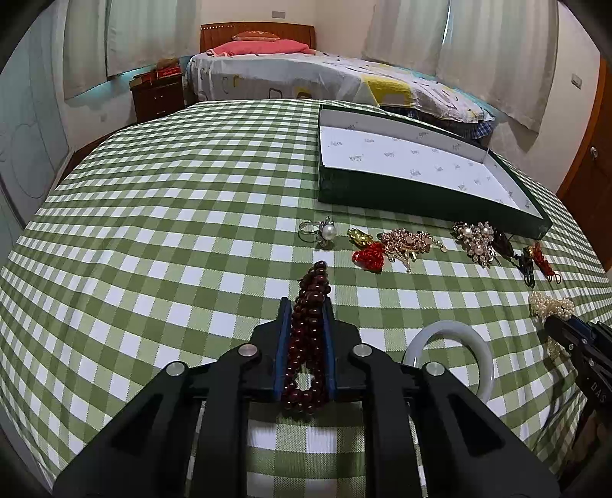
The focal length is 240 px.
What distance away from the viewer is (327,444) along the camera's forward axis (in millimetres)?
83

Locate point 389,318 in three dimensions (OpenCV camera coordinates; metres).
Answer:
(0.051, 0.043, 0.134)

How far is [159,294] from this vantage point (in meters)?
0.129

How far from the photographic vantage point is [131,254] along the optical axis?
0.146 metres

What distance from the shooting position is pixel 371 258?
6.11 inches

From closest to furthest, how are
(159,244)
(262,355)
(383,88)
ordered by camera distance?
(262,355), (159,244), (383,88)

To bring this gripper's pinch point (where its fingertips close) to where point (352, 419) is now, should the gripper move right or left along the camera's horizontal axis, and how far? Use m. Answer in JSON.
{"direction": "right", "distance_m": 0.023}

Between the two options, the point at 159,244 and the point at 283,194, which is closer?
the point at 159,244

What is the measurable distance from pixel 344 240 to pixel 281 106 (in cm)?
34.6

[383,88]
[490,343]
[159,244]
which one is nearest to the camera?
[490,343]

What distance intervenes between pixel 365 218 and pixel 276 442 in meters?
0.172

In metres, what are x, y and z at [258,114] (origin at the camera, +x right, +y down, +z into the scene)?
(-0.084, -0.233, 0.362)

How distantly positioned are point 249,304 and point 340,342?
0.223 feet

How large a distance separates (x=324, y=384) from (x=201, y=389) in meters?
0.055

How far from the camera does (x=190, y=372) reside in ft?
0.216

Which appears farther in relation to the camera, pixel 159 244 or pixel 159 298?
pixel 159 244

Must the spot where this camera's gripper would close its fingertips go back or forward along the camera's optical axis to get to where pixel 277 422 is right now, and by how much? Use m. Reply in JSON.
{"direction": "back", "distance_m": 0.040}

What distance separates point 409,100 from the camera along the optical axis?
0.589 m

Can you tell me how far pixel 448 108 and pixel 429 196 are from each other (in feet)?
3.193

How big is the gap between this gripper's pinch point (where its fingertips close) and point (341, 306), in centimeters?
2.2

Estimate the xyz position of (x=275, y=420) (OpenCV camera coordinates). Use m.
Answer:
(-0.015, 0.084, 0.091)

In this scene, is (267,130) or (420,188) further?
(267,130)

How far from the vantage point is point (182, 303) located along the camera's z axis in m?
0.128

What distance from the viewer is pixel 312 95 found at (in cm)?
62.7

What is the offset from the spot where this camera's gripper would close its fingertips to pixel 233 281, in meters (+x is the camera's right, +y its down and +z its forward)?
(-0.046, -0.013, 0.012)

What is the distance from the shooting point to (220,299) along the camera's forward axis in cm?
13.3

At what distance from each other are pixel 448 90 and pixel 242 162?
5.188ft
